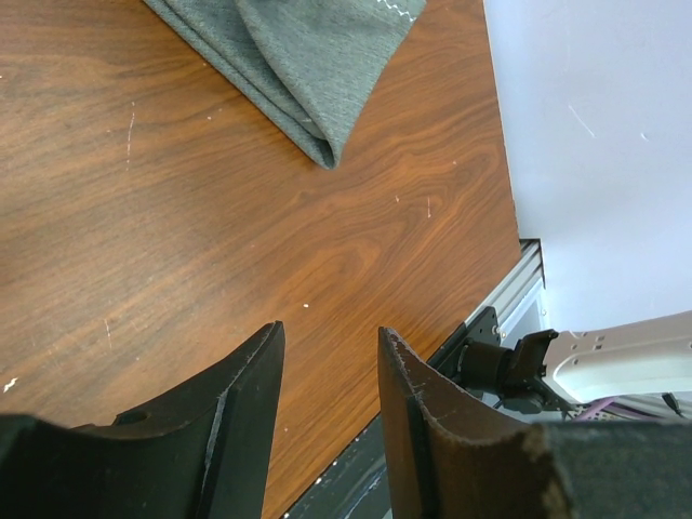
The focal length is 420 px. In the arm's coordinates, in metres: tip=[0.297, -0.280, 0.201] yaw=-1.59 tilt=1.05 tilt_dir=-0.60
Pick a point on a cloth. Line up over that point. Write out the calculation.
Cloth: pixel (308, 60)
Spot straight below the gripper: (144, 292)
Offset right in the picture ≈ 0.132 m
Offset up in the picture ≈ 0.195 m
Picture right, in the arm's axes = (cos(yaw), sin(yaw)) = (cos(-1.59), sin(-1.59)) = (-0.019, -1.000)
Picture up, in the arm's axes = (-sin(yaw), cos(yaw)) = (1.000, -0.019)
Move = offset right × picture right + offset up × picture up = 0.132 × (-0.019, -1.000) + 0.195 × (1.000, -0.019) = (0.192, -0.136) m
Goal = tip + move = (0.297, -0.280) + (0.192, -0.136) = (0.489, -0.416) m
Distance to move = √(0.192² + (-0.136)²) = 0.235 m
Lined up already (within 0.02 m)? 0.235 ≥ 0.02, so no
